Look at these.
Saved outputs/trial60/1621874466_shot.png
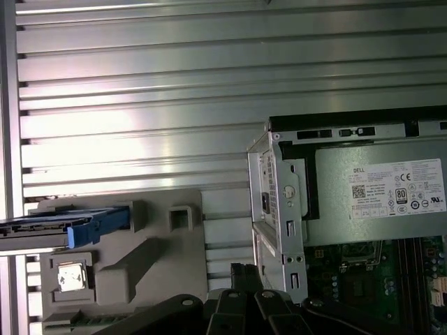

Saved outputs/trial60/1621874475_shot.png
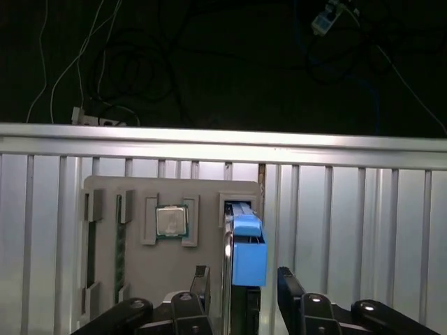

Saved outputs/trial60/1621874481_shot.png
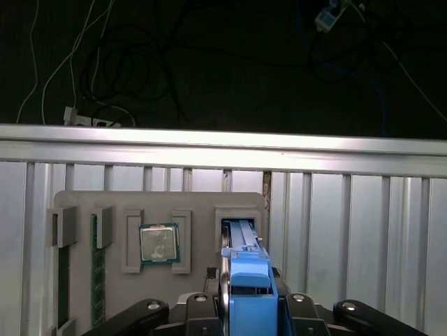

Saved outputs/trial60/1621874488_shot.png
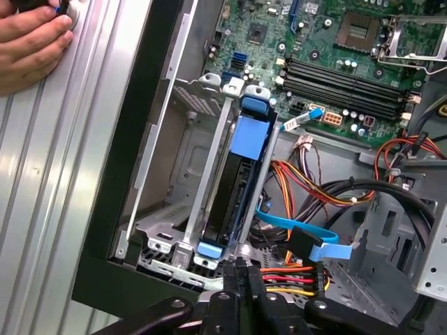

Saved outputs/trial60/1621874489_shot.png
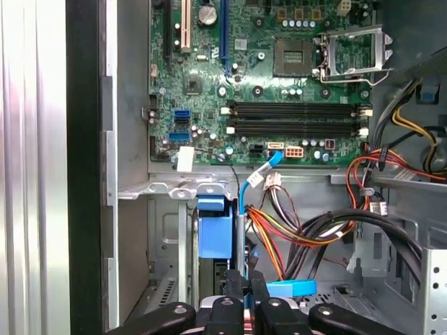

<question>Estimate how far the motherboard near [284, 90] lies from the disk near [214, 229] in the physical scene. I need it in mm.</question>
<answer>201 millimeters</answer>
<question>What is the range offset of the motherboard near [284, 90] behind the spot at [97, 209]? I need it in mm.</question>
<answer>153 millimeters</answer>
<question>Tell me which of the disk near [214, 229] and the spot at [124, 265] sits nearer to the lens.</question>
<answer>the disk near [214, 229]</answer>
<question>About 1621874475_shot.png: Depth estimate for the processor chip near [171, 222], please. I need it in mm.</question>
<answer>311 millimeters</answer>
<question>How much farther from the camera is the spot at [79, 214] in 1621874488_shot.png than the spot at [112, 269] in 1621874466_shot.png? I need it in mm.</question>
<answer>149 millimeters</answer>
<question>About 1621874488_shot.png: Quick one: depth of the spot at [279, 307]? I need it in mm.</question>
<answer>102 millimeters</answer>
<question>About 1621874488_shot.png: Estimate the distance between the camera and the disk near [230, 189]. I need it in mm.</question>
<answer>198 millimeters</answer>
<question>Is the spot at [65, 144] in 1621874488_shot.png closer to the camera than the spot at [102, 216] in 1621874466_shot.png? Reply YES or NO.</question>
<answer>NO</answer>
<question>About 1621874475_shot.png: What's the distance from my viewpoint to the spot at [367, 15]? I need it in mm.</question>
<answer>1159 millimeters</answer>
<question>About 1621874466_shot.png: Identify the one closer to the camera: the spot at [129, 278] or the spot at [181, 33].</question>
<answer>the spot at [129, 278]</answer>
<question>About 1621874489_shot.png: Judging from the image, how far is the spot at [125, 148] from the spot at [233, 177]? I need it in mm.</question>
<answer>127 millimeters</answer>
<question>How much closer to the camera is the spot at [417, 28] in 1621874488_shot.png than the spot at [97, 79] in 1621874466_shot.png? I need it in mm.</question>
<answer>71 millimeters</answer>
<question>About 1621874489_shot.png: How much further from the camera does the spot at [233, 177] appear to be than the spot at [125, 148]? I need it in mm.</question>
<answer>71 millimeters</answer>
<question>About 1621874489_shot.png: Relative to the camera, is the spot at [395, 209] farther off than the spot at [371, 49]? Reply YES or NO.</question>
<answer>NO</answer>
